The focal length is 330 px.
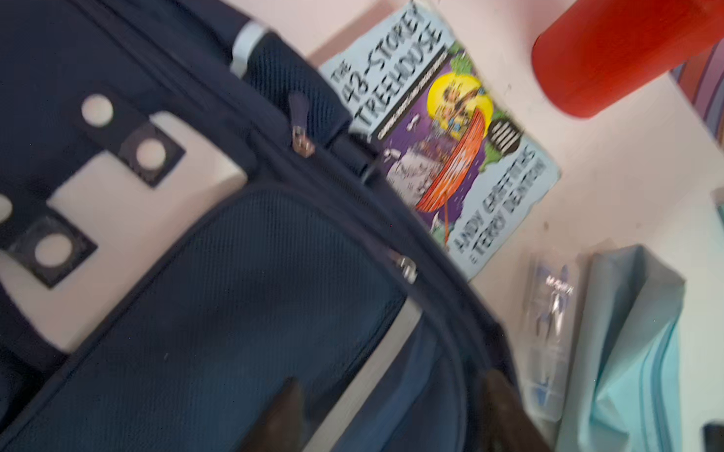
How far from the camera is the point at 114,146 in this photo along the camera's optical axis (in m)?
0.167

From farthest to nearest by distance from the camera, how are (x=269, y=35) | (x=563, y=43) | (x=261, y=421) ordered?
(x=563, y=43)
(x=269, y=35)
(x=261, y=421)

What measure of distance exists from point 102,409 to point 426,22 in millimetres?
317

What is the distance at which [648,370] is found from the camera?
11.24 inches

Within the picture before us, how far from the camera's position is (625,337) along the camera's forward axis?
27.1cm

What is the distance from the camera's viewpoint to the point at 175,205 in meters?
0.171

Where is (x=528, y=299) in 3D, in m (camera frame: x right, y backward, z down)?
(0.148, -0.287, 0.060)

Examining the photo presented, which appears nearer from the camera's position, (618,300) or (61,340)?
(61,340)

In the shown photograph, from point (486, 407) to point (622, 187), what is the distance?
0.381 metres

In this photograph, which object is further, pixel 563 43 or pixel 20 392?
pixel 563 43

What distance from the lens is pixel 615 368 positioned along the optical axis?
0.266 metres

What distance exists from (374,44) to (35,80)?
0.211 metres

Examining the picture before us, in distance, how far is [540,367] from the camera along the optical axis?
26.8 centimetres

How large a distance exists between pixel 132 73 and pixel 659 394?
446 millimetres

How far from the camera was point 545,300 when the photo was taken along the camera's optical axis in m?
0.279

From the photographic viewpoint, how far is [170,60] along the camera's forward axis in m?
0.179

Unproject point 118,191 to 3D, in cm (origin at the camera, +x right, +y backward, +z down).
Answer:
(-11.8, -16.6, -1.6)

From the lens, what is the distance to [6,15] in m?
0.164

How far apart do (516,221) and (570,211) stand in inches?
3.75

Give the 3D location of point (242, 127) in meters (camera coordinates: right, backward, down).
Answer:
(-0.065, -0.183, -0.051)

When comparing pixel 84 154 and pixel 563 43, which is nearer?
pixel 84 154

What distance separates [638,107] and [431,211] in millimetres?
332

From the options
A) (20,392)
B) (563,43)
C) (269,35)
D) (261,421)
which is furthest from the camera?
(563,43)
